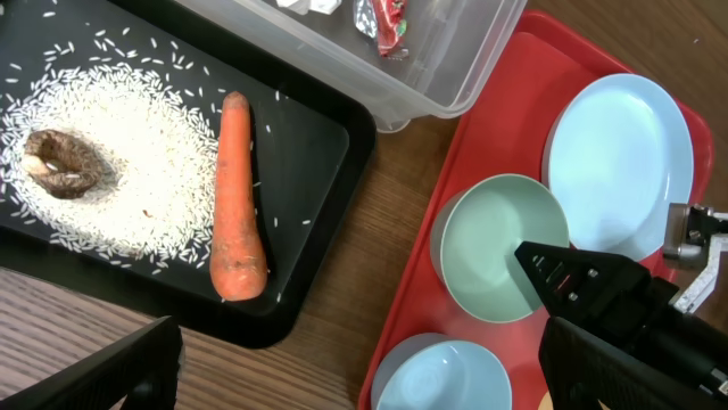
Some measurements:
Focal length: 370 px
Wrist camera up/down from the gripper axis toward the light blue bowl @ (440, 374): Down.
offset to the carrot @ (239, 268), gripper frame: 83 mm left, 72 mm down, 130 mm forward.
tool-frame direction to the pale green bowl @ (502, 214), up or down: Down.
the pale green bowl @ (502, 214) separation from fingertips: 277 mm.
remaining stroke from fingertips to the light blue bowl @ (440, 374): 160 mm.
